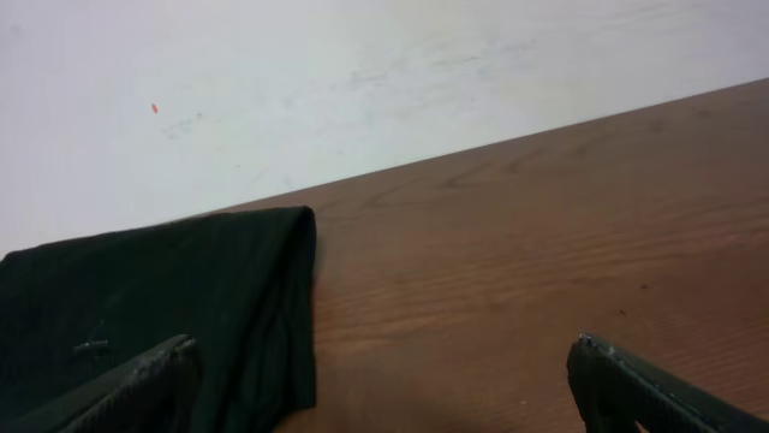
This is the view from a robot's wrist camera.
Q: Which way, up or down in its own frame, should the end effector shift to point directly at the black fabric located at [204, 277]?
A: down
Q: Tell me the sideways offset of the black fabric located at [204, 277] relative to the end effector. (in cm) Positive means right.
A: -14.2
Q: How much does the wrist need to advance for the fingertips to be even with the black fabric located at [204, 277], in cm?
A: 18.1
